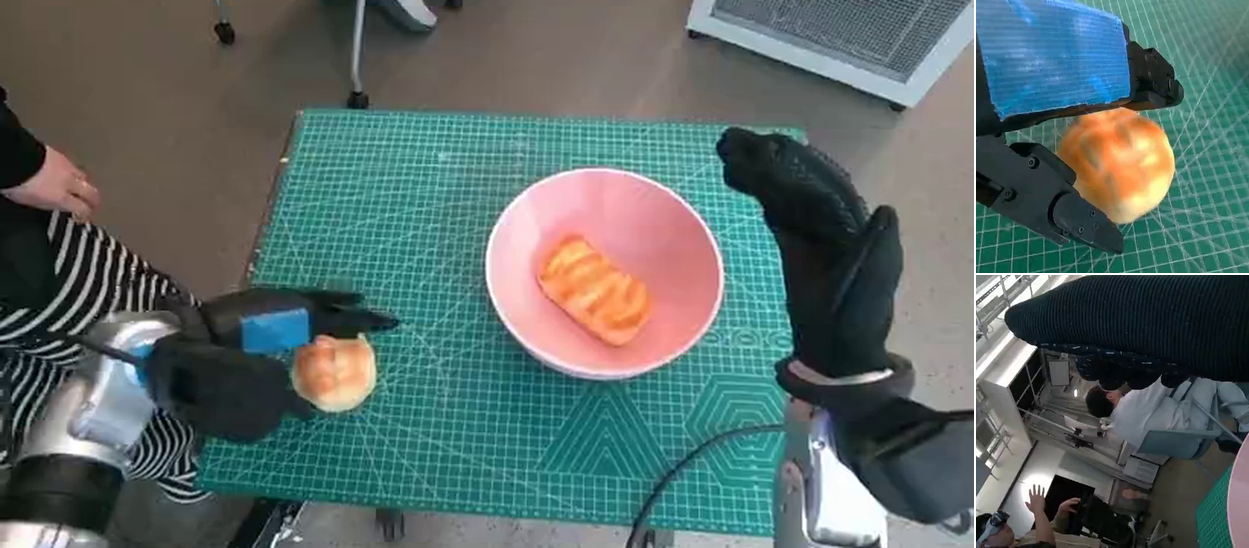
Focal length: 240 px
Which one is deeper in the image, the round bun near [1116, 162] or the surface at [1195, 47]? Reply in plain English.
The surface at [1195, 47] is the farther one.

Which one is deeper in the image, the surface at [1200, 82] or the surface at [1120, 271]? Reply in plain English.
The surface at [1200, 82] is the farther one.

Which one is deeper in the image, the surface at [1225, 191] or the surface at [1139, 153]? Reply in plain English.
The surface at [1225, 191] is the farther one.

